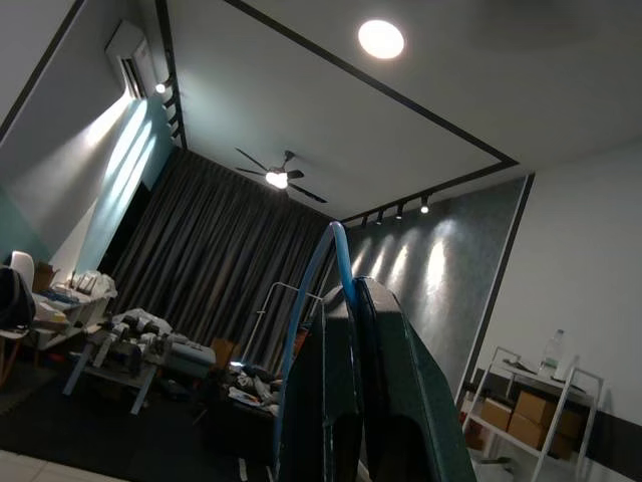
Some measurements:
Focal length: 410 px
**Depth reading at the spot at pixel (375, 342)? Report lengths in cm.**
Somewhere near 7.5 centimeters.

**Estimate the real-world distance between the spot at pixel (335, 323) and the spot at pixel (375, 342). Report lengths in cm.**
It's about 0.8 centimeters.

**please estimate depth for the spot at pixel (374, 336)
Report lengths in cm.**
That's 7.6 centimeters.

